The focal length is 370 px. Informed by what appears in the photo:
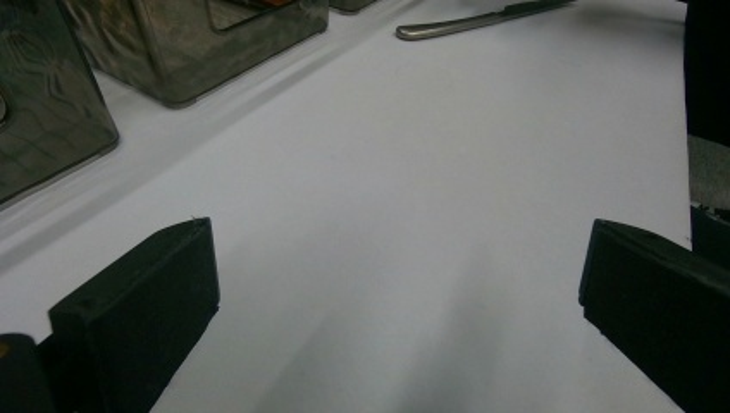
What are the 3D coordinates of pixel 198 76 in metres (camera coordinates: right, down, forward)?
(-0.093, -0.073, 0.209)

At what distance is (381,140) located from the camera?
20.7 cm

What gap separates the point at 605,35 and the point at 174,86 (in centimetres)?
36.5

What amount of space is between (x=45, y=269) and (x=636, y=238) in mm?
185

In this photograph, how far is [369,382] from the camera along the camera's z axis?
0.123m

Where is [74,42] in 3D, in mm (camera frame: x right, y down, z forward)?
(-116, -66, 149)

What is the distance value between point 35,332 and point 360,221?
117 millimetres

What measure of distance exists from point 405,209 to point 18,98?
0.161 metres

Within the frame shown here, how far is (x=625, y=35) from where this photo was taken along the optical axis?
34.4 cm

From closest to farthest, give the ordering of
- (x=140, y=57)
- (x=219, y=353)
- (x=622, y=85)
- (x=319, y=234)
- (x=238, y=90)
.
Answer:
1. (x=219, y=353)
2. (x=319, y=234)
3. (x=140, y=57)
4. (x=238, y=90)
5. (x=622, y=85)

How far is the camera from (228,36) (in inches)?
8.41

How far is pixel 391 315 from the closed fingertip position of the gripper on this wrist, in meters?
0.044

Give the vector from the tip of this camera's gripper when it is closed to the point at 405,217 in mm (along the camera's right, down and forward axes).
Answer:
(9, -1, 59)

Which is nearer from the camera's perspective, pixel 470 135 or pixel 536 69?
pixel 470 135

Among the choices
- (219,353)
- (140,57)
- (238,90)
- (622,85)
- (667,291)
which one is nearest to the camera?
(667,291)

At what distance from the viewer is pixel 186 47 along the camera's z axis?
0.195m

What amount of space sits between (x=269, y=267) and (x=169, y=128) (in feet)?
0.346

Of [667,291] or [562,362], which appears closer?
[667,291]

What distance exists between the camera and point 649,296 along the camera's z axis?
68 mm

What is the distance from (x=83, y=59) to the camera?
154 mm

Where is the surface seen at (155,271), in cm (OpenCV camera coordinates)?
(-3.6, 1.1, 6.4)

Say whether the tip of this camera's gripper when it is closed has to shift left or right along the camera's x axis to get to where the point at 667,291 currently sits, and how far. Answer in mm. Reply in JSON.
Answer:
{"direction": "right", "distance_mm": 43}

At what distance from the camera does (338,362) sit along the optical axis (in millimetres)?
127

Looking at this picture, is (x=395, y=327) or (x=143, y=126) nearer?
(x=395, y=327)

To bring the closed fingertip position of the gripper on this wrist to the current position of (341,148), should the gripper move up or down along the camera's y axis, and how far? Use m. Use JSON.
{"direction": "up", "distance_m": 0.037}

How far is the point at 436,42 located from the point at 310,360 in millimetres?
260

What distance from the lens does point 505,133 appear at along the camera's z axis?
0.224 meters
